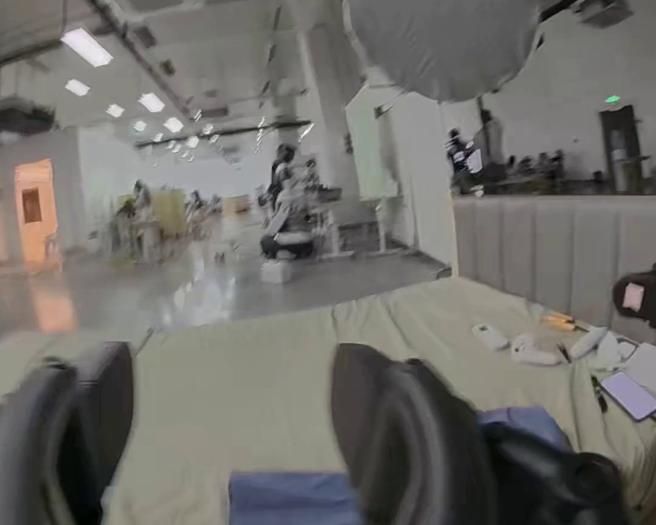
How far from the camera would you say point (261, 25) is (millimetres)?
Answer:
Looks like 6336 millimetres.
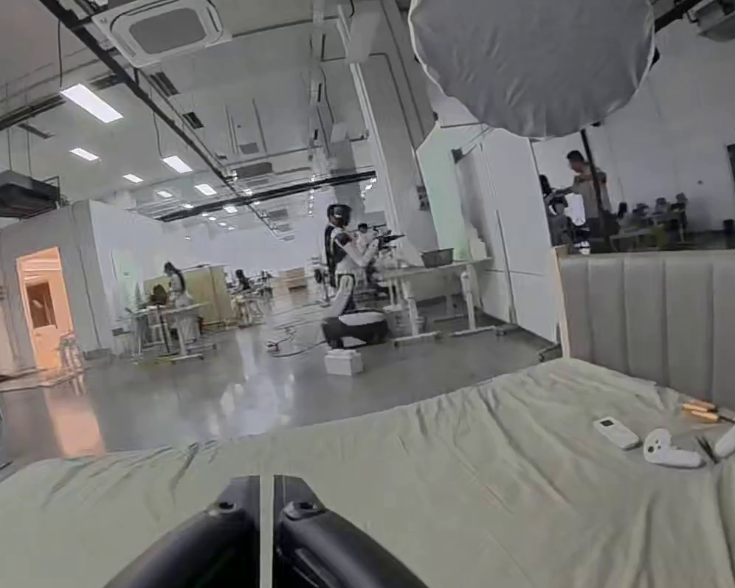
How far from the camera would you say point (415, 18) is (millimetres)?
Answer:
Looks like 1227 millimetres.
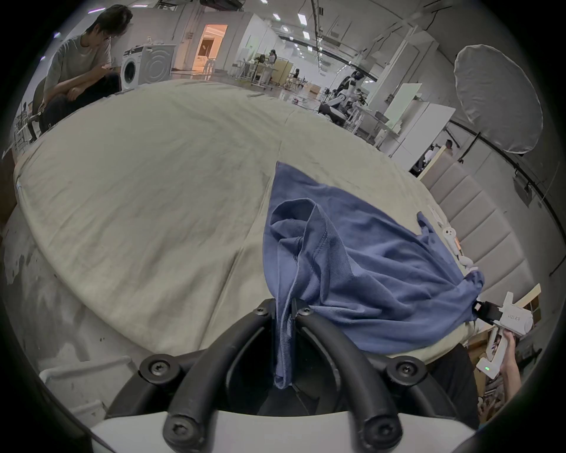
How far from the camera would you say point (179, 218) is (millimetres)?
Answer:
Looks like 151 millimetres.
